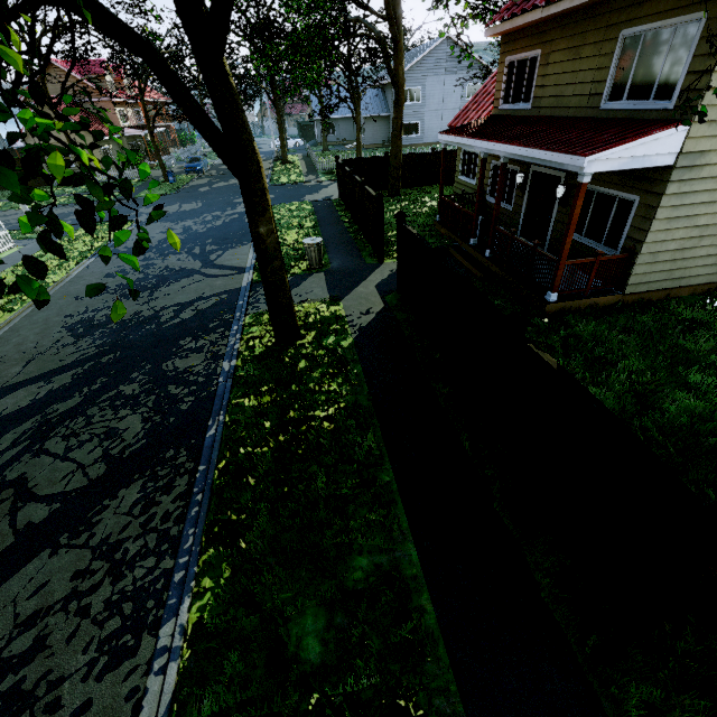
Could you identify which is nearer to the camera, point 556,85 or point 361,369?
point 361,369

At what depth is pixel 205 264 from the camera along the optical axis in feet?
45.4

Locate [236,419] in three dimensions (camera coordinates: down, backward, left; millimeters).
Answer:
(1158, -6797, 2305)

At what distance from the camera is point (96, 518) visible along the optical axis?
17.3ft

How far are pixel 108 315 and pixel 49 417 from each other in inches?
180

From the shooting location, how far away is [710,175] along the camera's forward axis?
7363 millimetres

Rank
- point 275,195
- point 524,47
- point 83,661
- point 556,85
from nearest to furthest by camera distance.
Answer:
1. point 83,661
2. point 556,85
3. point 524,47
4. point 275,195

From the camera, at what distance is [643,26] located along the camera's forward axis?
24.1ft

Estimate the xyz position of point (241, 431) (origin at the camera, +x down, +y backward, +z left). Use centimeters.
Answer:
(133, -652, 213)

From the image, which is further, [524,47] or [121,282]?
[121,282]

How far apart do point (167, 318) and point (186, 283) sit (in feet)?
8.33

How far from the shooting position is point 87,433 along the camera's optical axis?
6.71 meters

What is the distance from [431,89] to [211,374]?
4290cm

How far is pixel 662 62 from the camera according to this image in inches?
280

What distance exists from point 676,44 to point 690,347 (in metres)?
5.81

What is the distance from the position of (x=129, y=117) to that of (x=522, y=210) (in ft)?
153

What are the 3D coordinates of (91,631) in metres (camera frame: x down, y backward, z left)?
(3.12, -4.10, 3.06)

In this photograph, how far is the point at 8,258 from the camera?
51.5 feet

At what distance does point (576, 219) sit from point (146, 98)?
2428 inches

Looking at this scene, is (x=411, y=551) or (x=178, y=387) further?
(x=178, y=387)

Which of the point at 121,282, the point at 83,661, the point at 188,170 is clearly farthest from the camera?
the point at 188,170

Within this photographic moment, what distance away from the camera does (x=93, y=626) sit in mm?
4137

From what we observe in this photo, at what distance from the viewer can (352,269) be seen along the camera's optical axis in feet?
40.3
